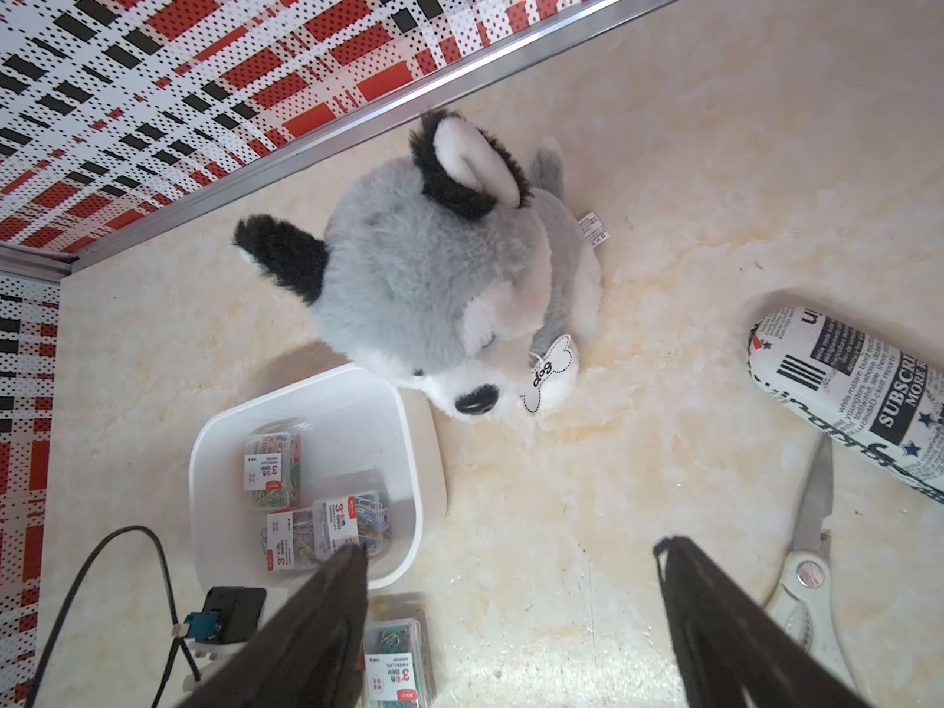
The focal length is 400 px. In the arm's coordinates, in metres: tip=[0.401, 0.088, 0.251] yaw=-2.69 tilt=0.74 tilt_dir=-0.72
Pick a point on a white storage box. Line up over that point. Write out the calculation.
White storage box: at (425, 430)
Where the gripper would land: (613, 481)
Offset right in the picture ~ -0.153 m
Offset up in the picture ~ 0.034 m
Picture right, in the arm's axes = (cos(yaw), sin(yaw)) = (cos(-2.69), sin(-2.69)) = (-0.900, -0.436)
Picture up, in the arm's axes = (-sin(yaw), cos(yaw)) = (0.436, -0.900)
Move = offset right * picture right + offset up * picture up = -0.153 * (-0.900, -0.436) + 0.034 * (0.436, -0.900) = (0.153, 0.036) m
Goal = tip + move = (0.401, 0.088) + (0.153, 0.036) = (0.554, 0.124) m
Length of the move = sqrt(0.153**2 + 0.036**2) = 0.157 m
Lined up to begin with (within 0.02 m)? 0.157 >= 0.02, so no
